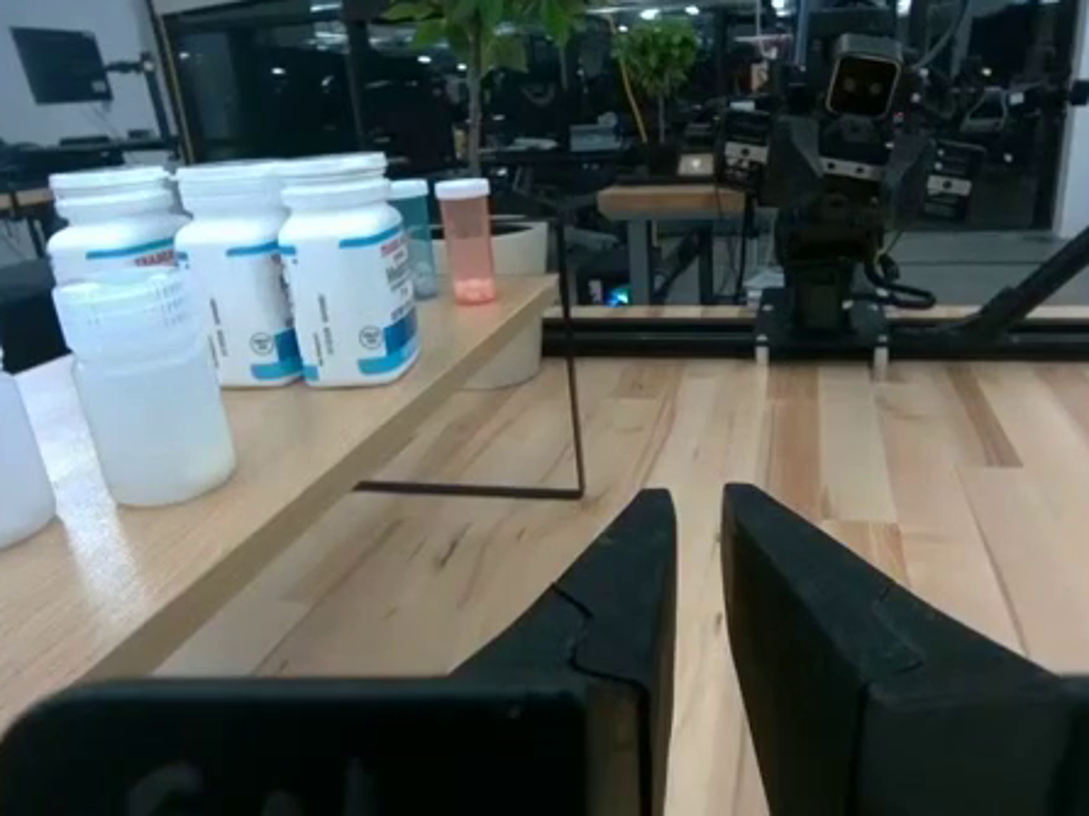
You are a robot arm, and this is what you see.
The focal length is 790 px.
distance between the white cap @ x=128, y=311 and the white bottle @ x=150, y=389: 2 centimetres.
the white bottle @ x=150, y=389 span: 6 centimetres.
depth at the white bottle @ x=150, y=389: 21 centimetres.
